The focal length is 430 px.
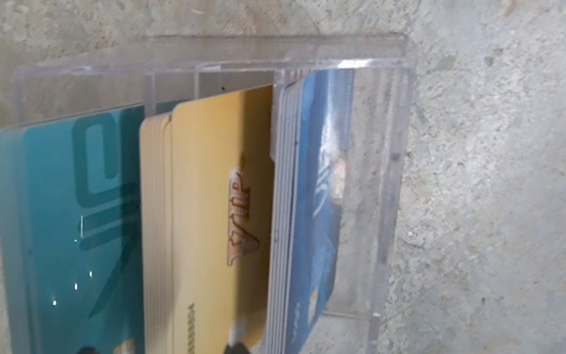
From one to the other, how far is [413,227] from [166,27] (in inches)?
4.70

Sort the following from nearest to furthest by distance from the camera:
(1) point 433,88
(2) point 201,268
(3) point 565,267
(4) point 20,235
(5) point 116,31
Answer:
(4) point 20,235 → (2) point 201,268 → (5) point 116,31 → (1) point 433,88 → (3) point 565,267

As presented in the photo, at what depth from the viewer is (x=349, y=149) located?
17.3cm

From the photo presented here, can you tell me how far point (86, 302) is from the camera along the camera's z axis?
118 millimetres

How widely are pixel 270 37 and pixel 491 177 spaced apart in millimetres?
94

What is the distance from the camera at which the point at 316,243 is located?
0.150m

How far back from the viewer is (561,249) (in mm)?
199

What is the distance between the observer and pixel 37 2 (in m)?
0.143

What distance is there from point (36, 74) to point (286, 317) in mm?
123

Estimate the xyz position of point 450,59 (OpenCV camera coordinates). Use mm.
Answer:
(55, -39, 169)

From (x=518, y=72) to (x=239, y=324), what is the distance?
0.125 meters

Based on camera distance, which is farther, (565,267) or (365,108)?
(565,267)

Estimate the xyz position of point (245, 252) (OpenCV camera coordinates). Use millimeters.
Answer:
(-13, 22, 139)

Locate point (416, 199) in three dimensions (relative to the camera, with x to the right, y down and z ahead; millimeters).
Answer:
(47, 7, 187)

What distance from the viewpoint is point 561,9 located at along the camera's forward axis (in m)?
0.167

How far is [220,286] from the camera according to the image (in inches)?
5.24

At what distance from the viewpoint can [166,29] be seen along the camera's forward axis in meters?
0.153

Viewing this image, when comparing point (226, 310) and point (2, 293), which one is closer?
point (226, 310)

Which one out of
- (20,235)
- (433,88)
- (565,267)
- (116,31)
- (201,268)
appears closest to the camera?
(20,235)

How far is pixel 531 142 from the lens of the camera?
0.600 feet

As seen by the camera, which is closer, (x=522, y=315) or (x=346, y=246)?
(x=346, y=246)

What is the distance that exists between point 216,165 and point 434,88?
0.092m

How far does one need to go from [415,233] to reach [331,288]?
0.039m
